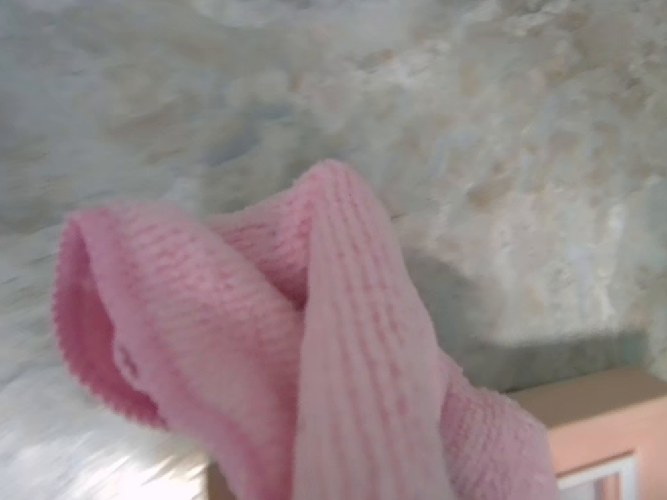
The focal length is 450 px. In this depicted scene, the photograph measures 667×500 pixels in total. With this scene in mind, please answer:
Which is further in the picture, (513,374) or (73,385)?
(513,374)

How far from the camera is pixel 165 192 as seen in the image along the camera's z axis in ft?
0.381

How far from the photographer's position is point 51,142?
110 millimetres

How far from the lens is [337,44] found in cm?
12.1

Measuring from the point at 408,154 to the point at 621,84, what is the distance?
0.262 feet

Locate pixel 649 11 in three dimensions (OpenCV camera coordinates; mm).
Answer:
(108, -76, 139)

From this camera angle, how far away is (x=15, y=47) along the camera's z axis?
10.6 centimetres

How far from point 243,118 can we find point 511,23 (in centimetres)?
8.6

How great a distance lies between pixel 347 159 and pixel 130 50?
0.060 metres

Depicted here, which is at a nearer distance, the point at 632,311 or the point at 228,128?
the point at 228,128

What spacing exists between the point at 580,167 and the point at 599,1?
0.170 feet

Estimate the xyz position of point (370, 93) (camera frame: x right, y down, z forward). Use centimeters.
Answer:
(1.1, -4.2, 12.4)

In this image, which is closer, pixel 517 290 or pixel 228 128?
pixel 228 128

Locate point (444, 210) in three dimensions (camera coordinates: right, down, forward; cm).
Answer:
(3.3, -1.1, 13.2)

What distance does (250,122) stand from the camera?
118 millimetres

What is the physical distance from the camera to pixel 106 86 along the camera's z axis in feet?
0.363

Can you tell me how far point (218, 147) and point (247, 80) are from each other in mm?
18

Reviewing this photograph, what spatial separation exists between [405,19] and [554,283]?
0.296 ft

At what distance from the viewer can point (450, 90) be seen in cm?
12.9

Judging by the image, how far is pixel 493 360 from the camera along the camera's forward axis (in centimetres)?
14.0

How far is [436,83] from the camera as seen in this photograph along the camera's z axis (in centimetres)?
12.7
